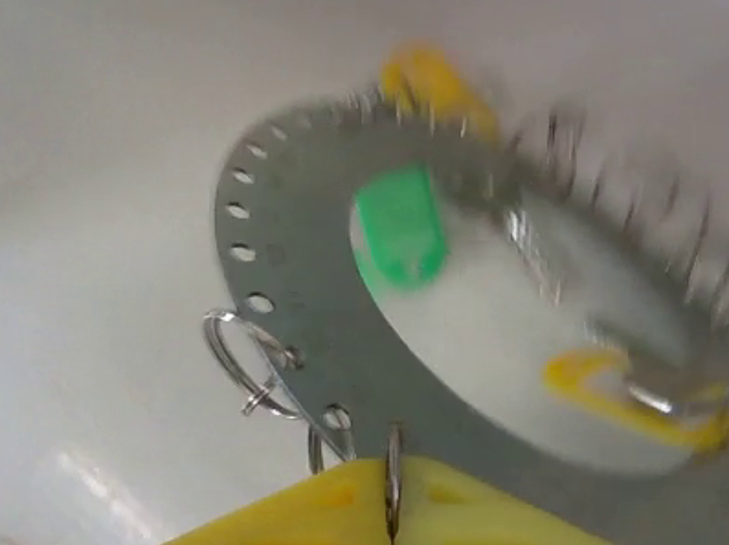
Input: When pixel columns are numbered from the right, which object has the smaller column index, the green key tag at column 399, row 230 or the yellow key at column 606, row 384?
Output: The yellow key
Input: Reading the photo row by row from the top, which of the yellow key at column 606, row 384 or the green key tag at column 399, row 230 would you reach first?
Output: The green key tag
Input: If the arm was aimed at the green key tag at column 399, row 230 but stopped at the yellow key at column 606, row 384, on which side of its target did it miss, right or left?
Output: Right
